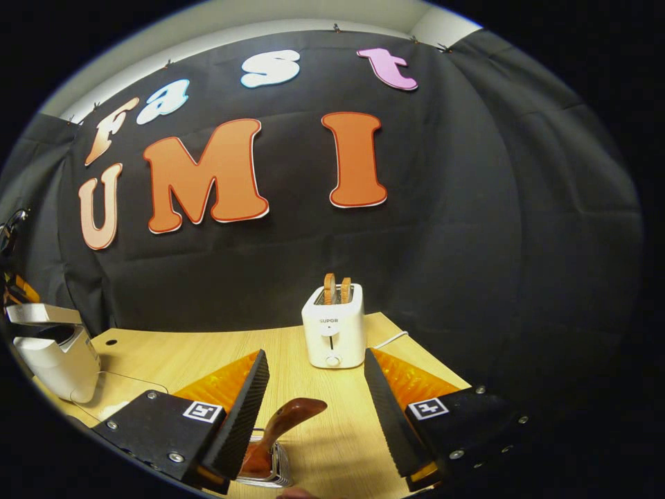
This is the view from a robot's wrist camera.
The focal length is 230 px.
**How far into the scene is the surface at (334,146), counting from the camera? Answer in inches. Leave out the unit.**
23.6

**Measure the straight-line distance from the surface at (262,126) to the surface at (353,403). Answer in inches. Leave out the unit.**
32.9

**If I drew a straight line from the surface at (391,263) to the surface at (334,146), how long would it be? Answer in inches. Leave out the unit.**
18.0

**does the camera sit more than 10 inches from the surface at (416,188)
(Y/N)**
Y

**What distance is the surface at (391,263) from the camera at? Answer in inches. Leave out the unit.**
28.6

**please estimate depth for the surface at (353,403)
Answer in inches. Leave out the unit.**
13.4

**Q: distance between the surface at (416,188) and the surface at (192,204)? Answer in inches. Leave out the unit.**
27.8

